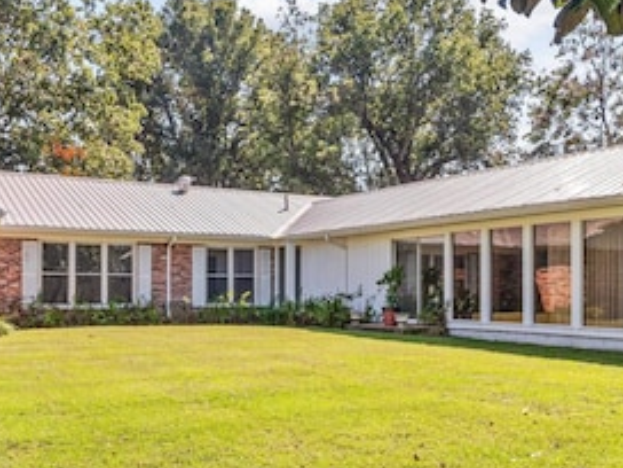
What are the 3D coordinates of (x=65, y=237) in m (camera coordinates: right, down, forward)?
(-6.12, 0.09, 17.45)

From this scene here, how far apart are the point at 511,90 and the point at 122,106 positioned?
1918cm

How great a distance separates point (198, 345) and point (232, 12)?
2720 cm

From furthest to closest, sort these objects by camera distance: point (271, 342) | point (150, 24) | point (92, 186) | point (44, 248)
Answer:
1. point (150, 24)
2. point (92, 186)
3. point (44, 248)
4. point (271, 342)

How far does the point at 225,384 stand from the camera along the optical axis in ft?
27.1

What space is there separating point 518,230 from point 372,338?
11.6 feet

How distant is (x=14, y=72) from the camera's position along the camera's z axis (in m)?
26.0

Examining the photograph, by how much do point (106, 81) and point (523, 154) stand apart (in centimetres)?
2062

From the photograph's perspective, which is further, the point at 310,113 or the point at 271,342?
the point at 310,113

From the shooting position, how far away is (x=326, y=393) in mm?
7730

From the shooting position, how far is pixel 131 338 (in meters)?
14.1

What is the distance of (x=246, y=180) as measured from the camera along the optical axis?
37.2m

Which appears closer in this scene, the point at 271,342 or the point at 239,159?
the point at 271,342

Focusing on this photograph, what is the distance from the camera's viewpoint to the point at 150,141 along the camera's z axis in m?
36.2

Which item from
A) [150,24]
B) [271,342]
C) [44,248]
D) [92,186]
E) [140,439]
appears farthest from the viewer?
[150,24]

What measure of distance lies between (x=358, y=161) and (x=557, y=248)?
24.1m

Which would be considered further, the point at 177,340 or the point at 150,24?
the point at 150,24

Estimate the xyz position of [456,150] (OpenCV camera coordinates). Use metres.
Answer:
(6.74, -3.94, 36.22)

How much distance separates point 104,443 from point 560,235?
35.7ft

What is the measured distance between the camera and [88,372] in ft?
29.6

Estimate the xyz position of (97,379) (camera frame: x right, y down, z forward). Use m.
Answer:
(-2.58, 1.75, 8.45)

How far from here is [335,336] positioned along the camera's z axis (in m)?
15.4

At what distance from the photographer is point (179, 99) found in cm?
3661
